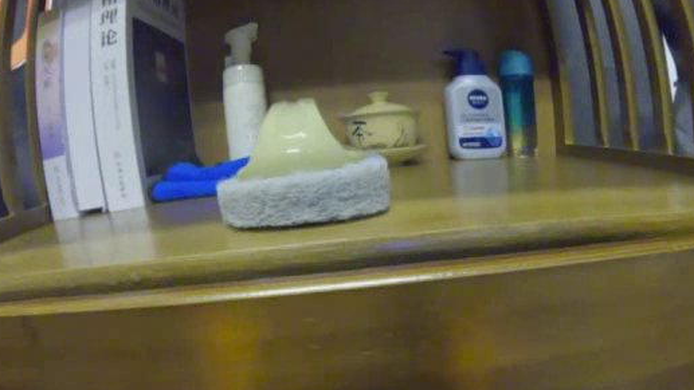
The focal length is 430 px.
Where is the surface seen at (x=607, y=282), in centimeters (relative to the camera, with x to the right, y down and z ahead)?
(8.4, 2.9, 11.9)

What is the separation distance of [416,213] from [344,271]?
0.156 feet

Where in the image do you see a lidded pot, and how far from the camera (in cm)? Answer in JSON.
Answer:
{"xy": [379, 122], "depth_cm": 40.3}

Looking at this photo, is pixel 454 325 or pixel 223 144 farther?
pixel 223 144

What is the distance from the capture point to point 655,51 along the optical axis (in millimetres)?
263

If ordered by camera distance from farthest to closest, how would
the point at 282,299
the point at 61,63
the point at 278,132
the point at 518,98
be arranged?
1. the point at 518,98
2. the point at 61,63
3. the point at 278,132
4. the point at 282,299

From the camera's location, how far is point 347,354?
4.76 inches

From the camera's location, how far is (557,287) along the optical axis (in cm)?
11.9

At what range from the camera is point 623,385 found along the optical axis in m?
0.124

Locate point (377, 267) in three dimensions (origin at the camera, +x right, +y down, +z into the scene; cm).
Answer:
(0.9, 2.5, 12.9)

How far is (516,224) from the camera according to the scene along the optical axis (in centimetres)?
13.2

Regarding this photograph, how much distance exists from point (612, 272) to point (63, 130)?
0.404m

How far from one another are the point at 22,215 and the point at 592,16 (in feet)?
1.859

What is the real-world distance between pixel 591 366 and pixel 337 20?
1.527ft

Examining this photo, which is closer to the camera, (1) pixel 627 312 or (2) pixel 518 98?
(1) pixel 627 312

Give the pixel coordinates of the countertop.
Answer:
(560, 205)

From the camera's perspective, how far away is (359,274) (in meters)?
0.126

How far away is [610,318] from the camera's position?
120 millimetres

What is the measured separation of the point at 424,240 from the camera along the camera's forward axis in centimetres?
13.0
